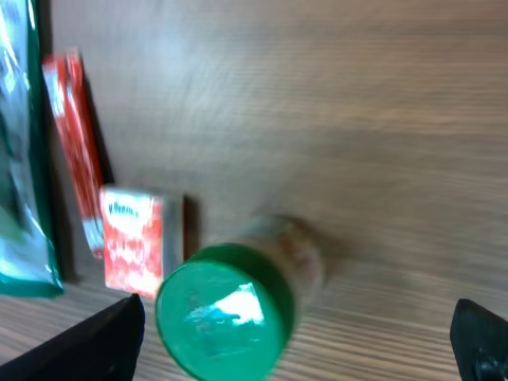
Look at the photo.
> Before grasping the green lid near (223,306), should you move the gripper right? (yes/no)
no
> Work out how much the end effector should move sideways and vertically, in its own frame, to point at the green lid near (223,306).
To line the gripper up with the green lid near (223,306) in its own frame, it should move 1.3 inches left and 1.6 inches down.
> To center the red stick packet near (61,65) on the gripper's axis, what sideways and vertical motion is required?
To center the red stick packet near (61,65) on the tool axis, the gripper moves 6.9 inches left and 2.0 inches up.
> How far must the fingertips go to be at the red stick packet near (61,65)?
The distance separating the red stick packet near (61,65) from the fingertips is 10.5 inches.
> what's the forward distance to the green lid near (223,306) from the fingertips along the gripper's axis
Measured along the approach axis, the fingertips are short of the green lid near (223,306) by 1.8 inches.
